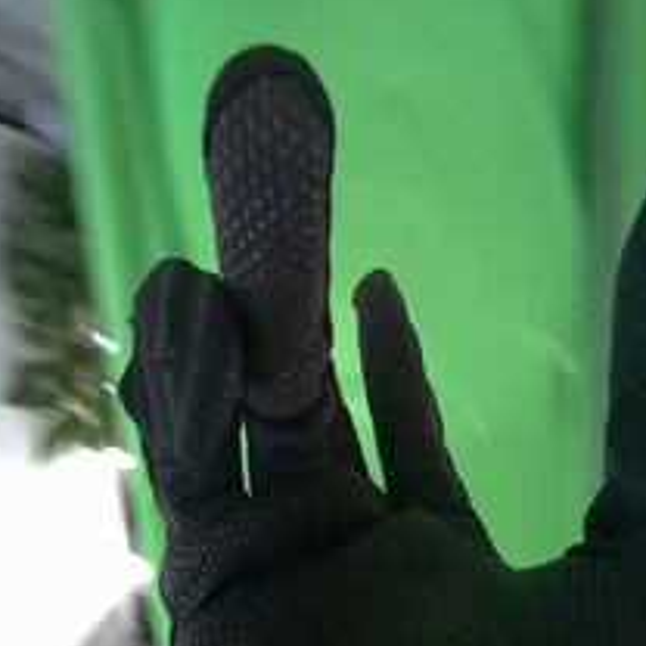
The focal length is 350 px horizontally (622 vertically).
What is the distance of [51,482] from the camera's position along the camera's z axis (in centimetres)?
261.0

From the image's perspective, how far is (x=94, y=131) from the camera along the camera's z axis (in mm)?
1219

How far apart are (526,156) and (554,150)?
0.084 meters

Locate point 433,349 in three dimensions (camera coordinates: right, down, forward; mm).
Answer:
(362, 49, 1149)

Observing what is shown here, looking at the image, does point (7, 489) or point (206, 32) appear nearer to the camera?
point (206, 32)

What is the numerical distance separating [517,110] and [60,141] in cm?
290.4

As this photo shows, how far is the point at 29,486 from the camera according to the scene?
2490mm

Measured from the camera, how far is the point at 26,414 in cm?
250.1

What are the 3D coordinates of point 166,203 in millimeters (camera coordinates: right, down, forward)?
(-569, -244, 1272)

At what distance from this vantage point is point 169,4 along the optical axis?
120.3cm

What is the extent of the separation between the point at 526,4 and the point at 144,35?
125.1 centimetres

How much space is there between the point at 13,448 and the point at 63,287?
69.8cm

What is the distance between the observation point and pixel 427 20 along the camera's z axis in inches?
40.94

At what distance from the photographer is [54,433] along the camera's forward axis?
2.551 meters

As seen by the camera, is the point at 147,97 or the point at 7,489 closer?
the point at 147,97

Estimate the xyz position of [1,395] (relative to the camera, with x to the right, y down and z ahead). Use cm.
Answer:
(-220.3, 28.2, 240.6)

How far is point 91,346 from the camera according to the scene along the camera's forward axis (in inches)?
99.99

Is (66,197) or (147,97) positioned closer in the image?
(147,97)

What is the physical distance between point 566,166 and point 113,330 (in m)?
1.546

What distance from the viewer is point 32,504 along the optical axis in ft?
8.220

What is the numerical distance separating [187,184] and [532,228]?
115.0 cm
